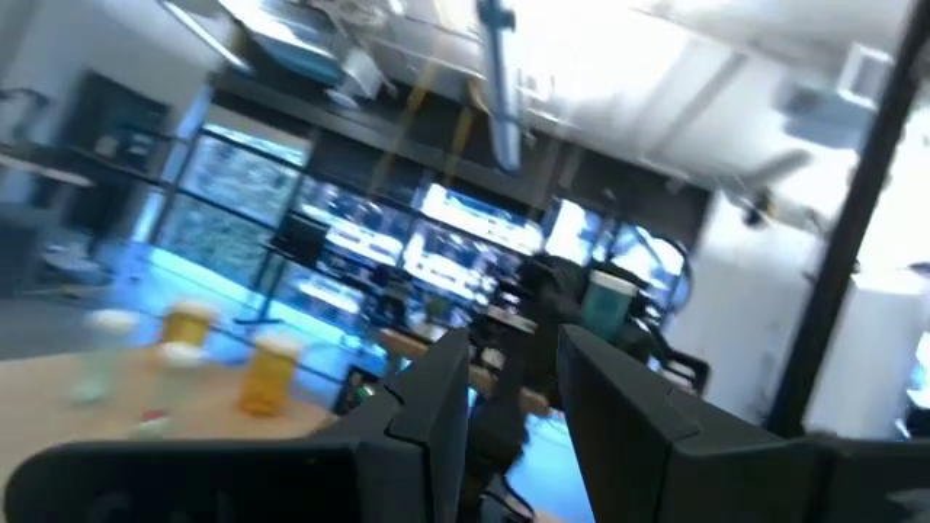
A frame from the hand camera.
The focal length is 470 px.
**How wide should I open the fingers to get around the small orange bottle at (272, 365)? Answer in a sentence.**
The real-world width of the small orange bottle at (272, 365) is close to 1.5 inches.

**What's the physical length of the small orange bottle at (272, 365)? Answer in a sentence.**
Taking its longest dimension, the small orange bottle at (272, 365) measures about 2.7 inches.

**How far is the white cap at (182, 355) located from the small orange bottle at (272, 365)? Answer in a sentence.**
The 3D distance between the white cap at (182, 355) and the small orange bottle at (272, 365) comes to 3.9 inches.

